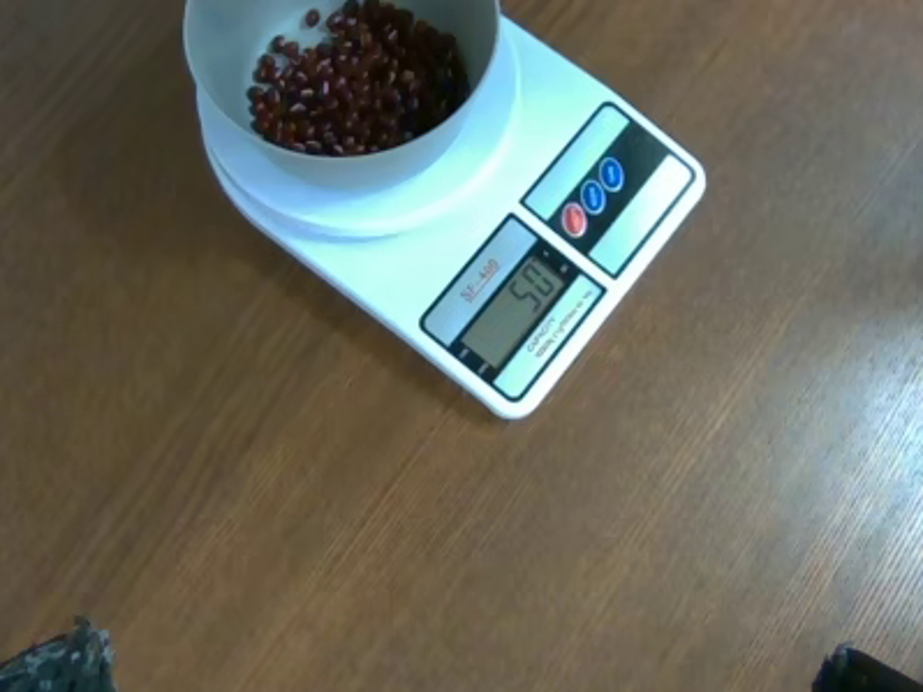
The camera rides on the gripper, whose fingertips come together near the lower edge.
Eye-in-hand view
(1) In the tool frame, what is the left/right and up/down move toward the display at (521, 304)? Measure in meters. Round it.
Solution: Shift 0.02 m right and 0.03 m down.
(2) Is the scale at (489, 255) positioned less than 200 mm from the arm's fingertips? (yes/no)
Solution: no
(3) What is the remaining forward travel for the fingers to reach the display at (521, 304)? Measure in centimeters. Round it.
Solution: Estimated 25 cm.
